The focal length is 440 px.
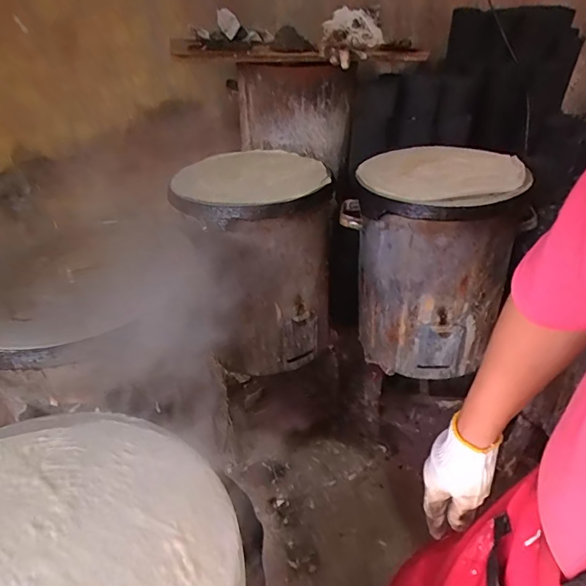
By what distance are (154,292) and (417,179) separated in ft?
2.180

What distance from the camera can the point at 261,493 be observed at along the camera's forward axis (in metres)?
1.287

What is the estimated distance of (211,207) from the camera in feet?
3.138

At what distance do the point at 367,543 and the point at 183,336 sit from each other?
72.3cm

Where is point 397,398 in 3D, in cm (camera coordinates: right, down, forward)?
(32.5, 32.7, 136.6)

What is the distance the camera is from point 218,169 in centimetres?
114.7

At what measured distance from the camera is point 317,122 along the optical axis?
4.518 ft

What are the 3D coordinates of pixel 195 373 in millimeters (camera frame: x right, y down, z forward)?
(-255, 210, 1146)

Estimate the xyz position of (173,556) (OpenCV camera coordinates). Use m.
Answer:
(-0.097, 0.215, 0.357)

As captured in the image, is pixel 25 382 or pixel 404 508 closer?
pixel 25 382

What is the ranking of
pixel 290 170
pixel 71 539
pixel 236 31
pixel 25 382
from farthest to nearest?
pixel 236 31
pixel 290 170
pixel 25 382
pixel 71 539

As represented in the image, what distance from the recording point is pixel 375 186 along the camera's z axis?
0.994m

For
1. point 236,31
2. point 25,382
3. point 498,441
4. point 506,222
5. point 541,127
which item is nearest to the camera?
point 498,441

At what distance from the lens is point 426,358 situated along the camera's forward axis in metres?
1.127

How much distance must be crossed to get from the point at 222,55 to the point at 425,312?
3.295 feet

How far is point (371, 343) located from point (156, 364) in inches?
22.60

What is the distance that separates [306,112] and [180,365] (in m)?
0.853

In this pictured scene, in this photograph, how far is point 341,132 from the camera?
1.442 m

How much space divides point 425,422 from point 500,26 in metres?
1.873

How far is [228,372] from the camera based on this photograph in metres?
1.187

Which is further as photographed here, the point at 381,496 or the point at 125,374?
the point at 381,496

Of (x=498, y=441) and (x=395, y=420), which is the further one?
(x=395, y=420)

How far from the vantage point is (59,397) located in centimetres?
68.3
